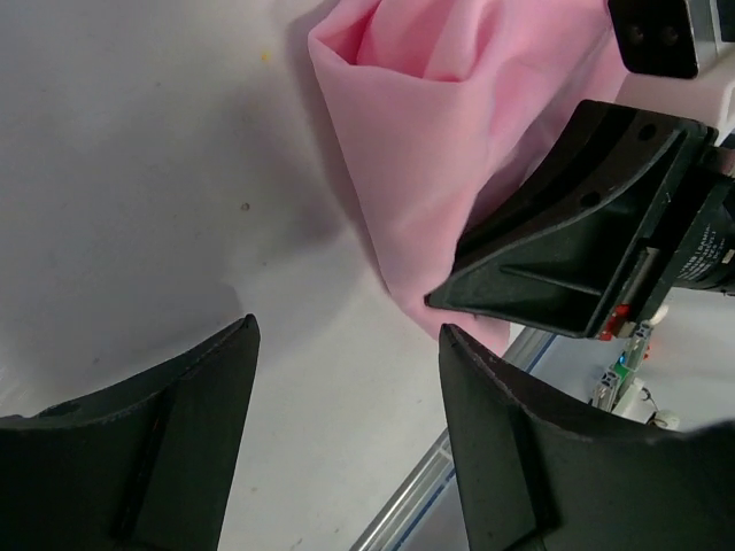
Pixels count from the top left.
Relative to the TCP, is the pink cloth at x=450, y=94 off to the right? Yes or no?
yes

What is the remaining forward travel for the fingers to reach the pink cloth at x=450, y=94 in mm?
around 43 mm

